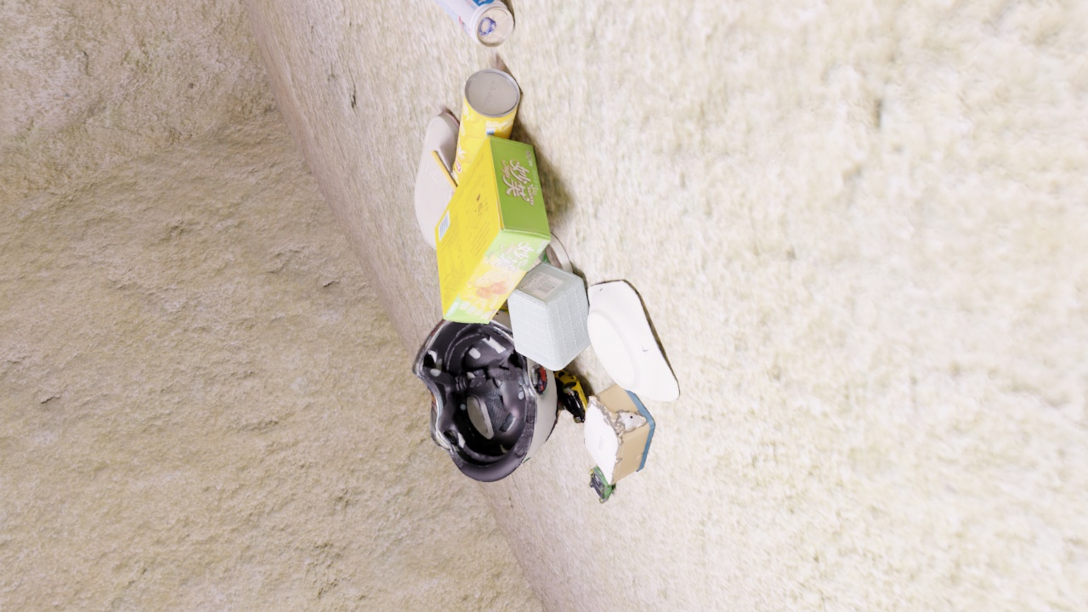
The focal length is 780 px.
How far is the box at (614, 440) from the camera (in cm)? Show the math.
Edges: (596, 394), (639, 469)
Real span parallel to the image plane: about 12.4 cm
Span in the image = sqrt((639 - 596)^2 + (469 - 394)^2) = 86 px
Depth = focal length * real span / span in the image = 780 * 12.4 / 86 = 112.5 cm
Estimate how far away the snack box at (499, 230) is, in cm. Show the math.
Edges: (533, 147), (446, 320)
Real span parallel to the image plane: about 25.4 cm
Span in the image = sqrt((533 - 446)^2 + (320 - 147)^2) = 194 px
Depth = focal length * real span / span in the image = 780 * 25.4 / 194 = 102.1 cm
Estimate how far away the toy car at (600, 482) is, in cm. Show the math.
Edges: (590, 469), (612, 494)
Real span parallel to the image plane: about 5.6 cm
Span in the image = sqrt((612 - 590)^2 + (494 - 469)^2) = 33 px
Depth = focal length * real span / span in the image = 780 * 5.6 / 33 = 132.4 cm
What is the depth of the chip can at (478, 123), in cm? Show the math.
Edges: (473, 73), (456, 183)
Real span parallel to the image plane: about 15.1 cm
Span in the image = sqrt((473 - 456)^2 + (183 - 73)^2) = 111 px
Depth = focal length * real span / span in the image = 780 * 15.1 / 111 = 106.1 cm
